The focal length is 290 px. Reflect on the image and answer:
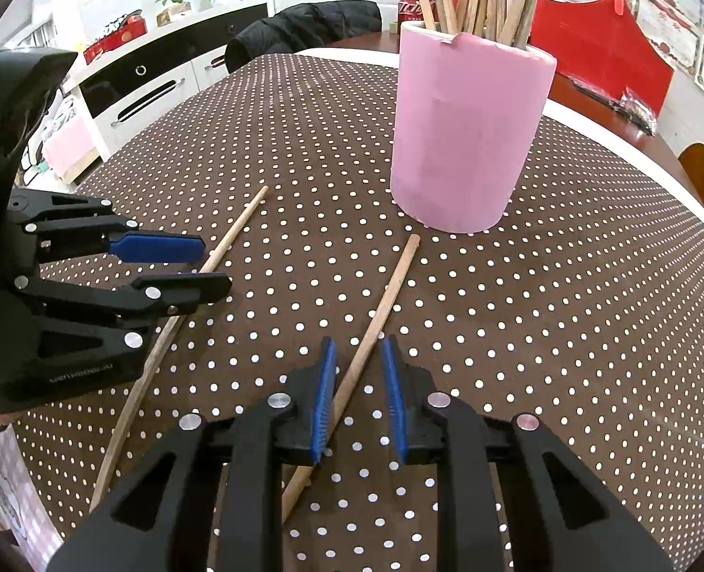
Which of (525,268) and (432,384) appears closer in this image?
(432,384)

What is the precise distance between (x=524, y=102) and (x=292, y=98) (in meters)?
0.262

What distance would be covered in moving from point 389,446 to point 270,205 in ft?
0.509

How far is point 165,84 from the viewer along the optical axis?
0.699 metres

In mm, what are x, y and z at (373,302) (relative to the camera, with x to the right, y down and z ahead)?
(10, 8, 142)

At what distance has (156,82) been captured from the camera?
66.5 cm

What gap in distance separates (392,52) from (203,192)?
0.429m

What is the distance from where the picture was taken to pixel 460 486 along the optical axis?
49mm

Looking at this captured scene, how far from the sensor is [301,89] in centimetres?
28.8

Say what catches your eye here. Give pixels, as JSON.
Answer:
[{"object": "dark drawer", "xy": [118, 77]}, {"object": "red bag", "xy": [594, 41]}]

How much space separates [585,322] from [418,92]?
0.151 m

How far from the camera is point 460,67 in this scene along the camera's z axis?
8.7 cm

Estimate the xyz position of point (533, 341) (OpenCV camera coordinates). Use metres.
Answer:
(0.090, 0.029, 0.124)

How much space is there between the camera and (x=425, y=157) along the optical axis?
13.5 cm

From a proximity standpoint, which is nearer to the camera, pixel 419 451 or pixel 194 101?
pixel 419 451

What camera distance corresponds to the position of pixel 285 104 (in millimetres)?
266

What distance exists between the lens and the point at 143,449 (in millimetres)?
101

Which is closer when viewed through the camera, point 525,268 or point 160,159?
point 525,268
